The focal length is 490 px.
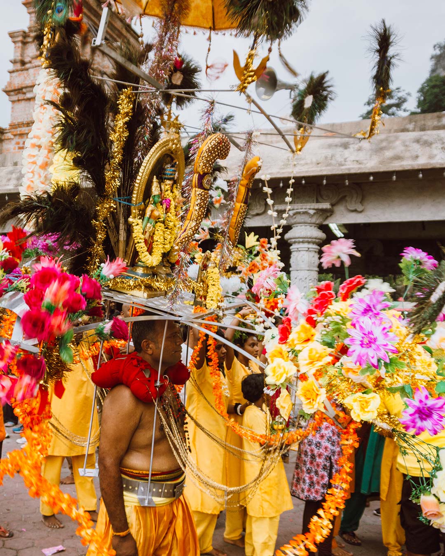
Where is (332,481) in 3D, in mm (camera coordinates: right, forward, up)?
(505, 2252, -931)

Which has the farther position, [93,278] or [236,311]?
[236,311]

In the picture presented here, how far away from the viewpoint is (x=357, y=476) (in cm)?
412

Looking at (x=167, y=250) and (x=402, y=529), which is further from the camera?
(x=402, y=529)

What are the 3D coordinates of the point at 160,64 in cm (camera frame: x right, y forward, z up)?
(-33, 265, 115)

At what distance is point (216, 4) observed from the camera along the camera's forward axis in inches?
120

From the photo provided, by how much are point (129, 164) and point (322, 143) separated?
4.83 meters

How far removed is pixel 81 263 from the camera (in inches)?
104

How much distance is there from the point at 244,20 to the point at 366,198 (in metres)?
5.03

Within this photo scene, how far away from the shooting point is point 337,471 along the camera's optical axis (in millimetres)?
3459

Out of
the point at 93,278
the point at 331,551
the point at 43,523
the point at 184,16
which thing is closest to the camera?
the point at 93,278

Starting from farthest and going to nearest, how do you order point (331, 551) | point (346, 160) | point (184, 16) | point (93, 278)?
point (346, 160) > point (331, 551) > point (184, 16) > point (93, 278)

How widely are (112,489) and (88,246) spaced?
3.92 feet

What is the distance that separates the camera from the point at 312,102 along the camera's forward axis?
3.30 metres

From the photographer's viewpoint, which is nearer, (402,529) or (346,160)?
(402,529)

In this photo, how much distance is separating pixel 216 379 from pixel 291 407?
1.62 m

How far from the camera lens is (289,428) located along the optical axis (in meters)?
2.97

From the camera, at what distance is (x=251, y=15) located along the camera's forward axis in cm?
214

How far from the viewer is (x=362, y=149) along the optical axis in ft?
21.7

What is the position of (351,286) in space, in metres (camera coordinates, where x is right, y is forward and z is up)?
(0.61, 2.31, -0.04)

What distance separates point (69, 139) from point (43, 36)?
0.75m

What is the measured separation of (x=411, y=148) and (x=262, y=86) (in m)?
4.58

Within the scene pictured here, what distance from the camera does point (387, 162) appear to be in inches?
253
